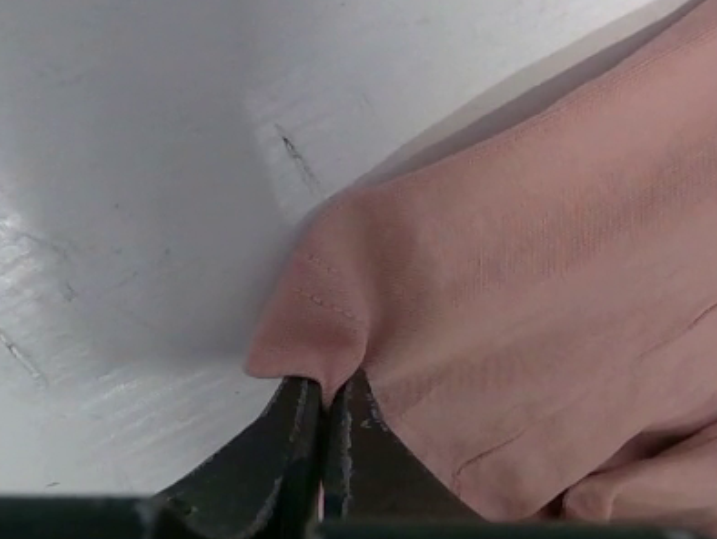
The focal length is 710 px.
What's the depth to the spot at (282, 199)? I'd say 0.137 meters.
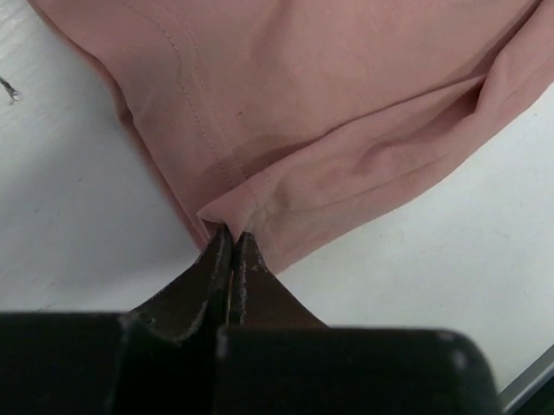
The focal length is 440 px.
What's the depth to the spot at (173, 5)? I'd say 0.130 meters.
